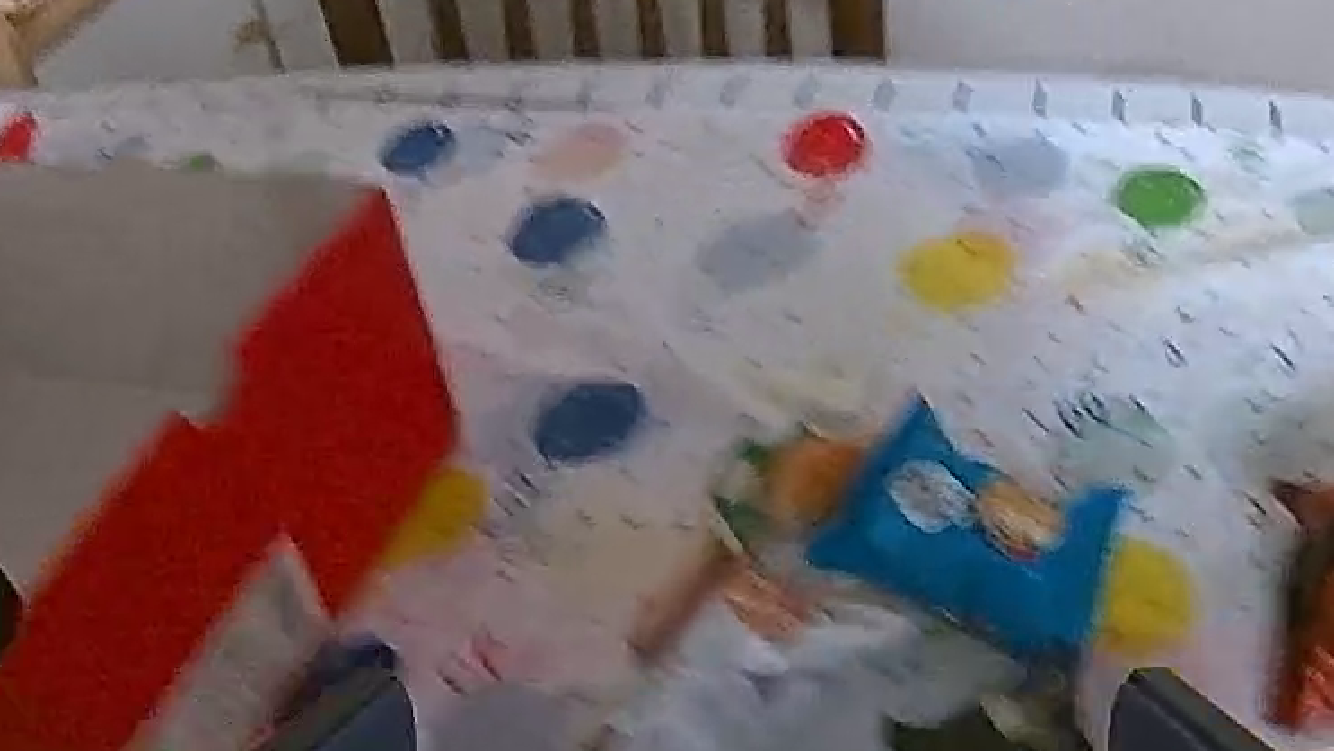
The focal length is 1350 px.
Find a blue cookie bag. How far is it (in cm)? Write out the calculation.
Pixel: (941, 530)
Edges: (856, 478), (1101, 583)
Span in pixels = √((1101 - 856)² + (583 - 478)²) = 267 px
Actual span ≈ 7.6 cm
Distance from the camera = focal length · actual span / span in pixels = 1350 · 7.6 / 267 = 38.4 cm
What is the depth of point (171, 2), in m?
0.952
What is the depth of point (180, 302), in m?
0.477
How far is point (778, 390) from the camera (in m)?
0.474
